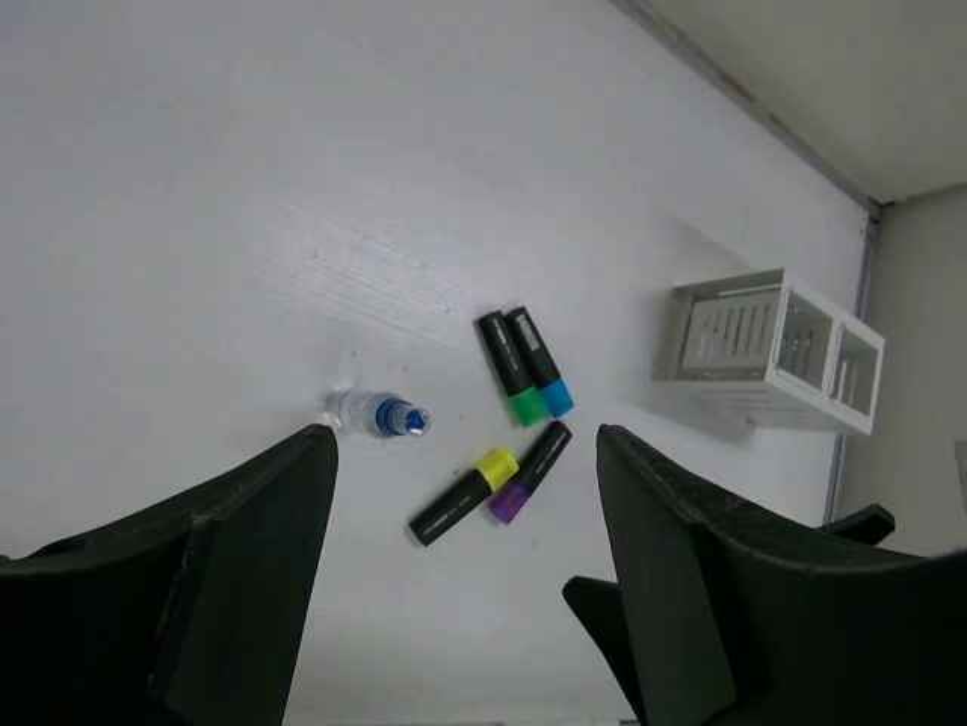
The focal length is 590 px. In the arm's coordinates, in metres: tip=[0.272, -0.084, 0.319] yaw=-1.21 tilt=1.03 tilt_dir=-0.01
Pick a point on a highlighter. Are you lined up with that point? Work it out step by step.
Highlighter: at (494, 469)
Spot straight below the gripper: (253, 410)
Gap right in the picture ≈ 0.192 m
Gap up in the picture ≈ -0.054 m
Picture right, in the arm's axes = (cos(yaw), sin(yaw)) = (cos(-1.21), sin(-1.21)) = (0.353, -0.936)
Picture up, in the arm's axes = (-sin(yaw), cos(yaw)) = (0.936, 0.353)
Move = gap right · picture right + gap up · picture up = 0.192 · (0.353, -0.936) + (-0.054) · (0.936, 0.353) = (0.017, -0.199) m
Target = tip + move = (0.272, -0.084) + (0.017, -0.199) = (0.289, -0.283) m
Distance to move = √(0.017² + (-0.199)²) = 0.200 m
Lined up (within 0.02 m)? 0.200 ≥ 0.02, so no
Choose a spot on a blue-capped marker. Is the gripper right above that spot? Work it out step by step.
Blue-capped marker: at (538, 362)
Spot straight below the gripper: (253, 410)
Gap right in the picture ≈ 0.237 m
Gap up in the picture ≈ 0.038 m
Picture right, in the arm's axes = (cos(yaw), sin(yaw)) = (cos(-1.21), sin(-1.21)) = (0.353, -0.936)
Picture up, in the arm's axes = (-sin(yaw), cos(yaw)) = (0.936, 0.353)
Move = gap right · picture right + gap up · picture up = 0.237 · (0.353, -0.936) + 0.038 · (0.936, 0.353) = (0.119, -0.208) m
Target = tip + move = (0.272, -0.084) + (0.119, -0.208) = (0.391, -0.292) m
Distance to move = √(0.119² + (-0.208)²) = 0.240 m
Lined up (within 0.02 m)? 0.240 ≥ 0.02, so no
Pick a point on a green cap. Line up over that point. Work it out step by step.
Green cap: at (529, 407)
Spot straight below the gripper: (253, 410)
Gap right in the picture ≈ 0.227 m
Gap up in the picture ≈ -0.002 m
Picture right, in the arm's axes = (cos(yaw), sin(yaw)) = (cos(-1.21), sin(-1.21)) = (0.353, -0.936)
Picture up, in the arm's axes = (-sin(yaw), cos(yaw)) = (0.936, 0.353)
Move = gap right · picture right + gap up · picture up = 0.227 · (0.353, -0.936) + (-0.002) · (0.936, 0.353) = (0.078, -0.213) m
Target = tip + move = (0.272, -0.084) + (0.078, -0.213) = (0.350, -0.297) m
Distance to move = √(0.078² + (-0.213)²) = 0.227 m
Lined up before the move (within 0.02 m)? 0.227 ≥ 0.02, so no
